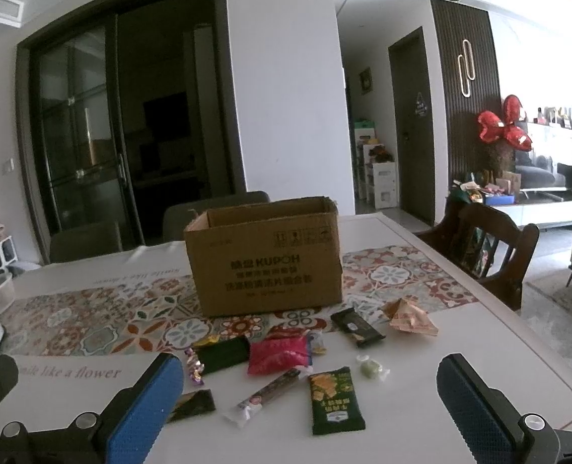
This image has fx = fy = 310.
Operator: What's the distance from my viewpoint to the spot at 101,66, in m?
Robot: 1.52
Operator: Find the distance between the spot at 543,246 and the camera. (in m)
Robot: 2.13
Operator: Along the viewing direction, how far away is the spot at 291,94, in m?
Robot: 1.57
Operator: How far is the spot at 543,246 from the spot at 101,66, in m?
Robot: 3.76
